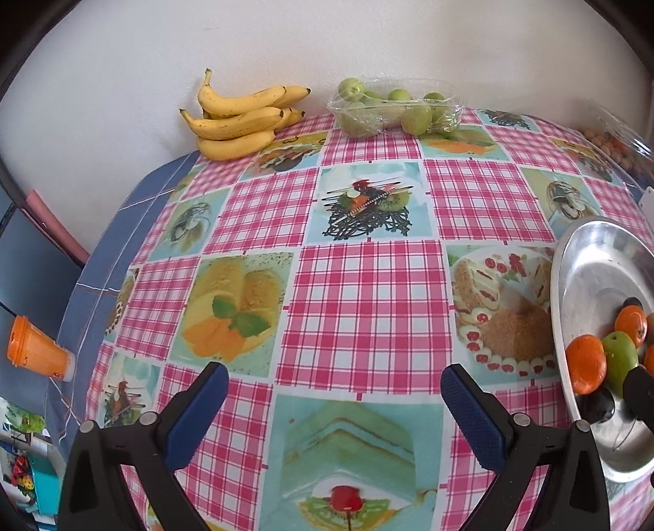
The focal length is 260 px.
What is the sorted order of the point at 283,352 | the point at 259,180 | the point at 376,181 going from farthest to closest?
the point at 259,180 → the point at 376,181 → the point at 283,352

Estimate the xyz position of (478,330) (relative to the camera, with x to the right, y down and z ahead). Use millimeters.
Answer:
(106, 44, 153)

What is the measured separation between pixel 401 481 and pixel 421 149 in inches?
13.19

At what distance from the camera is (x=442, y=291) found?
17.7 centimetres

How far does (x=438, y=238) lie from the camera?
204mm

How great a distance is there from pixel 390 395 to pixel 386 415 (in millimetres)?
14

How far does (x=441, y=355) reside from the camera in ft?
0.49

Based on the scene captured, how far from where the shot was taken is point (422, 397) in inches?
5.45

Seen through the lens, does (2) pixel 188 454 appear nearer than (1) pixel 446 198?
Yes

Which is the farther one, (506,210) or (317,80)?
(317,80)

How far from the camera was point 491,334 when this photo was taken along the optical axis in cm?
14.8

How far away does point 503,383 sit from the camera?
0.13m

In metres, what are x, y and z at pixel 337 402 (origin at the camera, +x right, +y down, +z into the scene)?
(0.007, 0.089, 0.150)

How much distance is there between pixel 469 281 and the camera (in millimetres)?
176

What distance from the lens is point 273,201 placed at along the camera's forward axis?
288mm

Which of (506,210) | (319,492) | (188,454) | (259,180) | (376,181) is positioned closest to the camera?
(188,454)

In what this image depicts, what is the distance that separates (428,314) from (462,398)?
9.4 centimetres

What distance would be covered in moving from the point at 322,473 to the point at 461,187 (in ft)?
0.92

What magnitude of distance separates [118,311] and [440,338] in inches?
15.34

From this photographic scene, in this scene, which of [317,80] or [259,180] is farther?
[317,80]

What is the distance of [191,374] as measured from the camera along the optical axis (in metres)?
0.19

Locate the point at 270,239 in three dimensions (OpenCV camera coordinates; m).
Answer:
(-0.057, -0.027, 0.253)

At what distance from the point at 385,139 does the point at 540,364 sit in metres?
0.32
